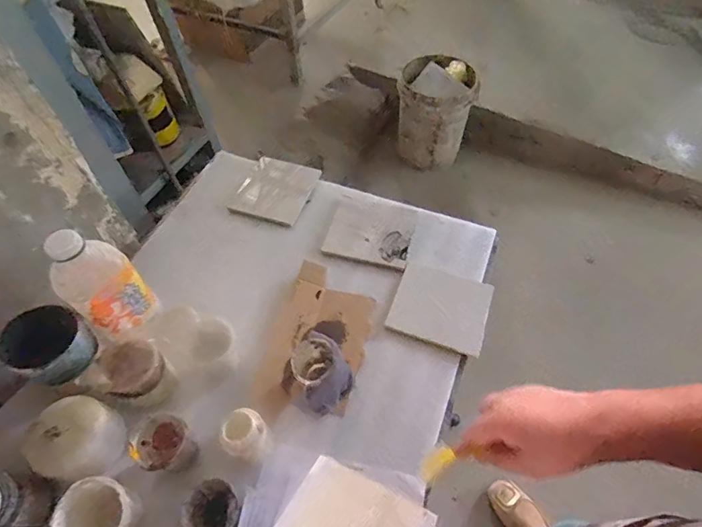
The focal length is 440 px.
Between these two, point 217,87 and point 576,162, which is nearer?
point 217,87

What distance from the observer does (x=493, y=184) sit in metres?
1.86

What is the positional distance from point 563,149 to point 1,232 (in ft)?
6.14

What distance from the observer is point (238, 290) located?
0.83 meters

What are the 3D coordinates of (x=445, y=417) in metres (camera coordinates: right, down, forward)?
(0.135, 0.220, 0.620)

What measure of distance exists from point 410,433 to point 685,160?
1.97 m

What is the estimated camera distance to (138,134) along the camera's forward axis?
1205mm

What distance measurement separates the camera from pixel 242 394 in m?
0.62

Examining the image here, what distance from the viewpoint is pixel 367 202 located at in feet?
2.71

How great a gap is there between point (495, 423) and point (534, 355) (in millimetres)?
1187

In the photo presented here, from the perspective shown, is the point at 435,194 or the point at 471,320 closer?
the point at 471,320

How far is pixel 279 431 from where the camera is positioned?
60.8 centimetres

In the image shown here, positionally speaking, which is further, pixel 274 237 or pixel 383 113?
pixel 383 113

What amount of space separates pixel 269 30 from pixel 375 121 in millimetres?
518

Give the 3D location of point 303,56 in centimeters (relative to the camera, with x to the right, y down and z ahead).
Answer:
(-18.7, -82.8, 175.0)

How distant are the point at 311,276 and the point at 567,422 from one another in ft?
1.51

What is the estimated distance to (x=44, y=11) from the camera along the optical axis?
0.88 meters

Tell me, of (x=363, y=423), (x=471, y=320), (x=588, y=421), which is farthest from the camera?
(x=471, y=320)

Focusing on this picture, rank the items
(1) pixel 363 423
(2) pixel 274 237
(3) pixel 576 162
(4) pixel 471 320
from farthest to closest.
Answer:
(3) pixel 576 162, (2) pixel 274 237, (4) pixel 471 320, (1) pixel 363 423

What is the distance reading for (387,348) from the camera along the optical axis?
67.4 centimetres

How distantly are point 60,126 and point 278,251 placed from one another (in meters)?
0.38

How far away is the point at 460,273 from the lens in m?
0.74

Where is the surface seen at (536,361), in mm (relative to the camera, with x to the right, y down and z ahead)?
(632, 335, 1474)
